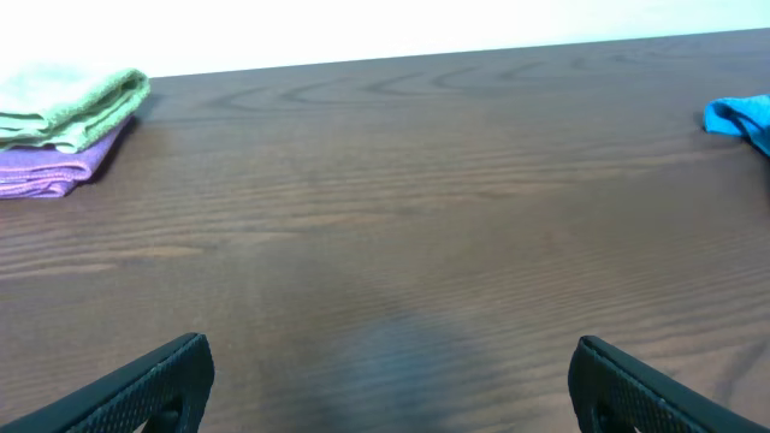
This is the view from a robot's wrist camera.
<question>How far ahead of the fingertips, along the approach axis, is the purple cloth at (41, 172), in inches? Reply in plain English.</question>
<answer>To be level with the purple cloth at (41, 172), the gripper must still advance 9.9in.</answer>
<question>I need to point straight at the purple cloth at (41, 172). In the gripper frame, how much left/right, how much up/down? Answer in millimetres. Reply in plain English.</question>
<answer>Aligning the claw with the purple cloth at (41, 172) in the gripper frame takes 305mm left and 42mm down.</answer>
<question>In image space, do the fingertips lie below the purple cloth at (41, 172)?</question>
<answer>Yes.</answer>
